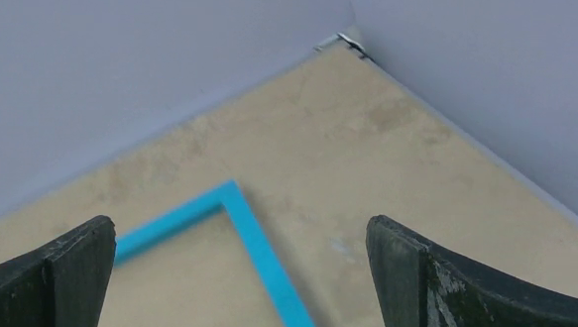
Could you estimate how far point x=425, y=224 is from the camera?
36.1 centimeters
Point x=75, y=216 — depth?
45.3 centimeters
Hey, which is nearer the camera, point x=39, y=288 or point x=79, y=220?
Point x=39, y=288
